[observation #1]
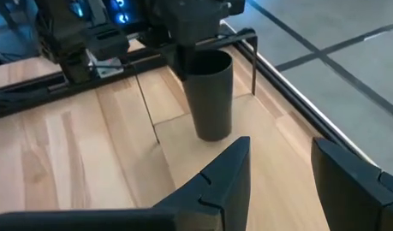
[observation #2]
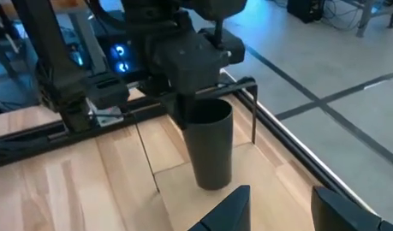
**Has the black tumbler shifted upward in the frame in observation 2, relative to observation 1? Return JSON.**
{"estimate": "no"}

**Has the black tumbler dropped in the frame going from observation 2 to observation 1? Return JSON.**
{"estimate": "no"}

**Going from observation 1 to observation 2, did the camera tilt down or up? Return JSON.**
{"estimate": "up"}

